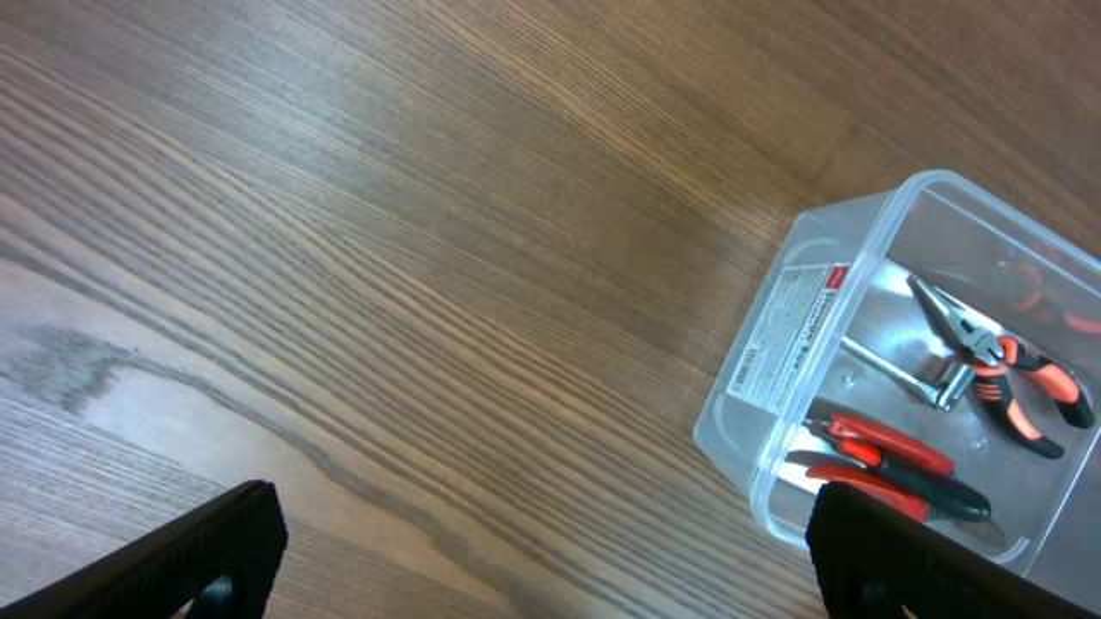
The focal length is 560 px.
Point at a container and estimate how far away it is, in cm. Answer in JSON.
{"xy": [934, 229], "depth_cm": 29.1}
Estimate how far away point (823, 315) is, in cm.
25.7
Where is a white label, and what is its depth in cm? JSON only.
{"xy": [804, 291], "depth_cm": 28.7}
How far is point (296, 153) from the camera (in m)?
0.292
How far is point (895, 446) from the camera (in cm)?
36.1
